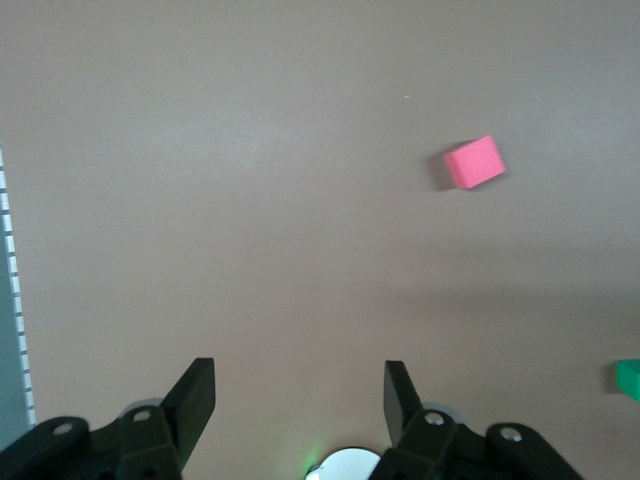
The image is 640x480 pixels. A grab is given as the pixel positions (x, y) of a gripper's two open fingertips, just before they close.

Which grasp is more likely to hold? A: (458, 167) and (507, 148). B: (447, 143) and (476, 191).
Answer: B

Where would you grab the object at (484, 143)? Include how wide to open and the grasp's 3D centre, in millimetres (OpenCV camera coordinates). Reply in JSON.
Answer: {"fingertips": [[464, 138], [481, 186]], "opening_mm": 78, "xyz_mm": [234, -127, 603]}

